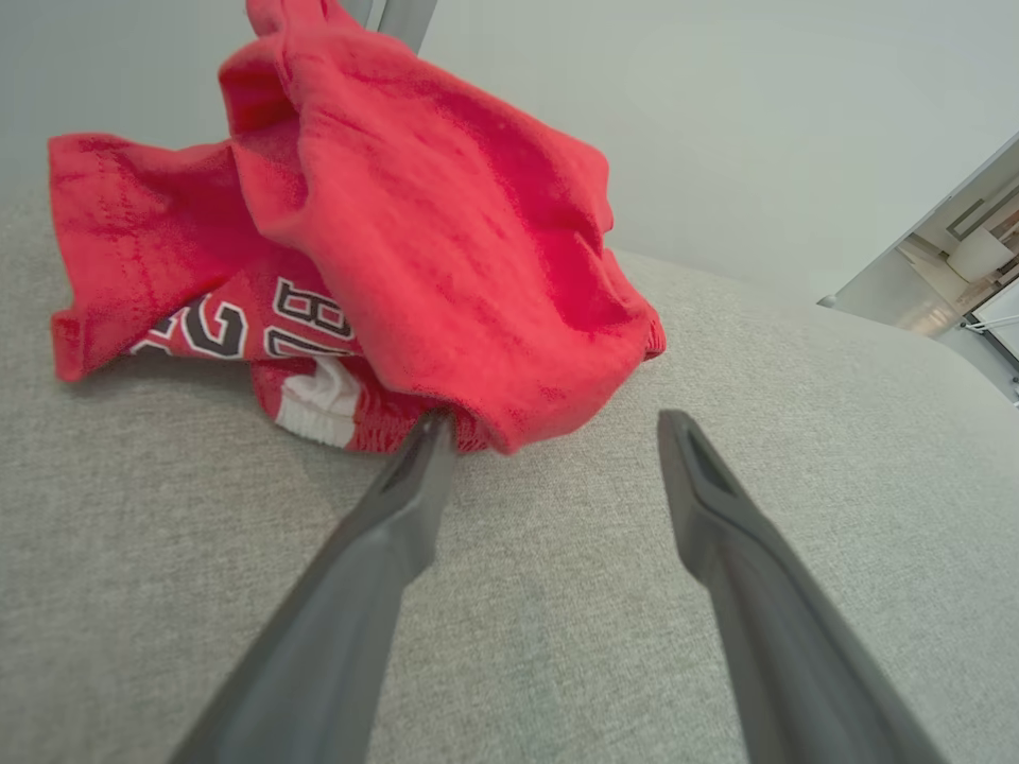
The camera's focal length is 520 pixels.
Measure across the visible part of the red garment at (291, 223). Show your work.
True span: about 14.9 cm
Endpoints: (54, 220), (607, 229)
Span in the image = sqrt((607 - 54)^2 + (229 - 220)^2) = 553 px
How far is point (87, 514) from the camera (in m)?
0.13
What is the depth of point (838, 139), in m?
0.73
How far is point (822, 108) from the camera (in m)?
0.67
